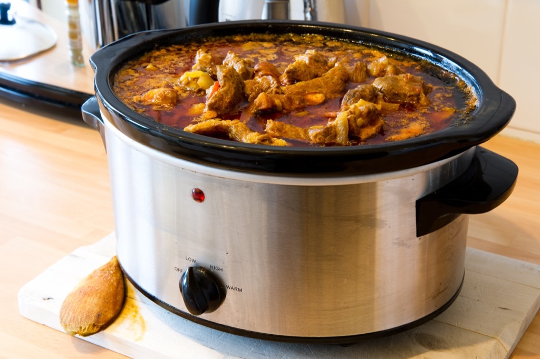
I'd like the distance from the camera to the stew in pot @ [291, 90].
About 37.2 inches.
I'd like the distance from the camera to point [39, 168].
About 51.4 inches.
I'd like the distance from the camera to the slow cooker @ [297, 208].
About 32.2 inches.
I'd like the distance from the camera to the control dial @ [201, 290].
About 34.0 inches.
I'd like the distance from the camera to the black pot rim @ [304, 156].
About 30.6 inches.
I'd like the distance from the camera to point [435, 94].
About 37.7 inches.
